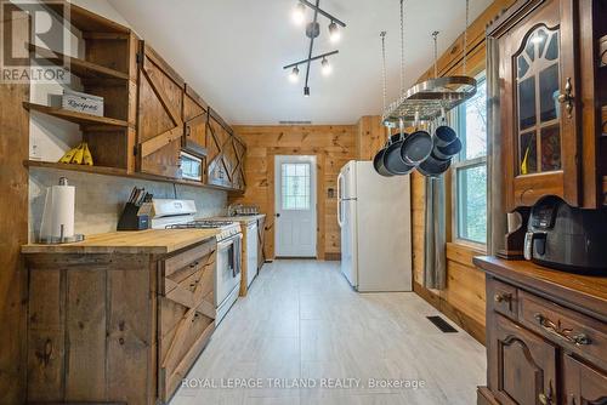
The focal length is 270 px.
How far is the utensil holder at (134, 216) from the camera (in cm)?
224.2
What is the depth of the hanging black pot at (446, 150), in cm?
238.3
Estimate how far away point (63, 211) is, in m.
1.509
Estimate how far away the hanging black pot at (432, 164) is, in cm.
254.5
